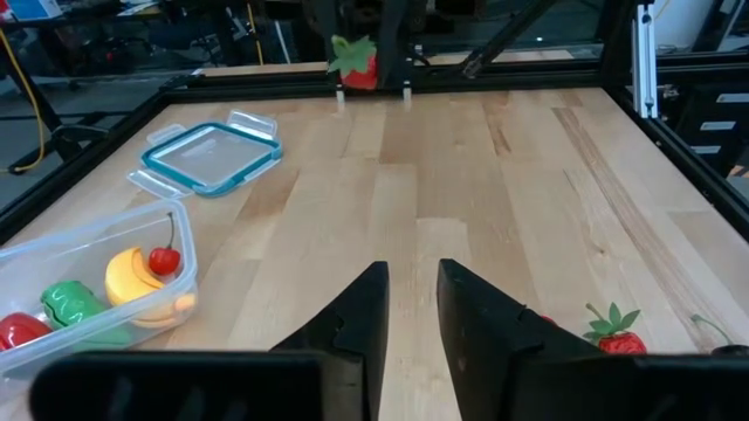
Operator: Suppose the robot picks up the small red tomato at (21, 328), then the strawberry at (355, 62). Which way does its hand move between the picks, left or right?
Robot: Right.
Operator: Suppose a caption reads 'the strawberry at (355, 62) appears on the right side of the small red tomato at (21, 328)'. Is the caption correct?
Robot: Yes.
